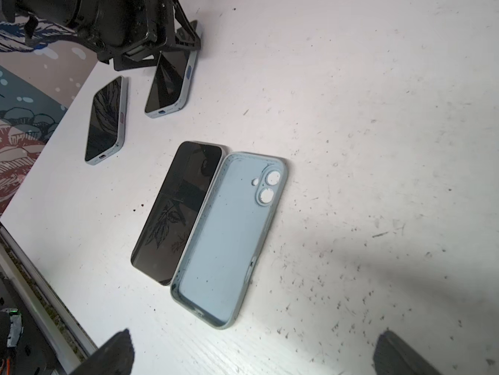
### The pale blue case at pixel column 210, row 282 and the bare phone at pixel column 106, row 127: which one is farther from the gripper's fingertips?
The bare phone

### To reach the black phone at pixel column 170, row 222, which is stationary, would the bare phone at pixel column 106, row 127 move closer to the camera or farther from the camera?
Closer

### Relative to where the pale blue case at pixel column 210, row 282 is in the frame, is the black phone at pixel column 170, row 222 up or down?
Up

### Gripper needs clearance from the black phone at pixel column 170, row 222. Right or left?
Right

